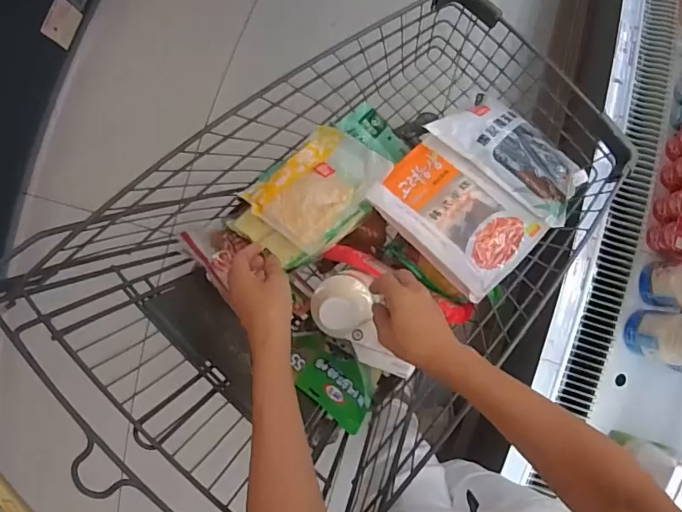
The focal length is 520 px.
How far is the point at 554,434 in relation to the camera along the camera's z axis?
1.215ft

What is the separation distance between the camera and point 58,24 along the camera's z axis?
1.233 metres

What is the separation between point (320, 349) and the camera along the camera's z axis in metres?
0.776

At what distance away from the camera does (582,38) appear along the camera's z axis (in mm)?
1153

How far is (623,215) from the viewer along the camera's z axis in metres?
0.853

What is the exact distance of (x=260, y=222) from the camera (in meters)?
0.752

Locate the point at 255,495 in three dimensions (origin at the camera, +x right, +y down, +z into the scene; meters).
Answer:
(-0.080, 0.210, 0.421)

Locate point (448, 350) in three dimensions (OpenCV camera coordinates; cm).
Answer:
(10.1, 8.8, 47.3)

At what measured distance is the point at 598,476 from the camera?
13.13 inches

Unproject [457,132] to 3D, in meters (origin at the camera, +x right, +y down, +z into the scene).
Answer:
(0.174, -0.190, 0.759)

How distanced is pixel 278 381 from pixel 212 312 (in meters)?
0.251

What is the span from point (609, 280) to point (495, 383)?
55.2 centimetres

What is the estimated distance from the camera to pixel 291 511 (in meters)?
0.401

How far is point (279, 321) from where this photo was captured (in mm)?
514

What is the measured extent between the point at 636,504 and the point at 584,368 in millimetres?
589
